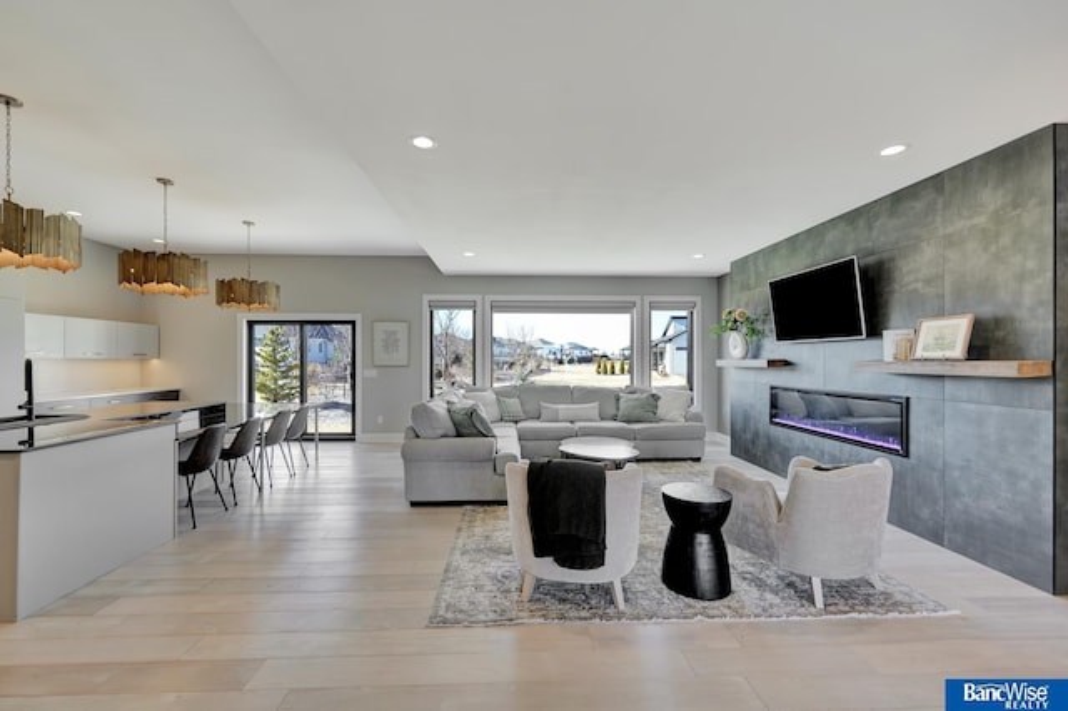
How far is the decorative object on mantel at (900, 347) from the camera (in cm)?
339.5
